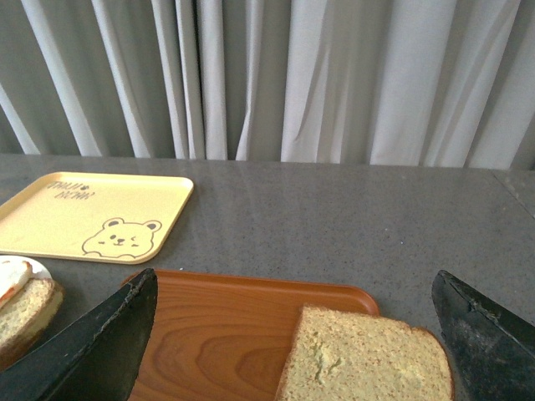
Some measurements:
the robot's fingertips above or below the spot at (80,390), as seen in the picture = above
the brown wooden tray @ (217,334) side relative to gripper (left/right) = left
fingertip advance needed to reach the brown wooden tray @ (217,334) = 0.165 m
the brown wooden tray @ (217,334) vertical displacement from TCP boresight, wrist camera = down by 0.232 m
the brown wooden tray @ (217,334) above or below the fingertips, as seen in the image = below
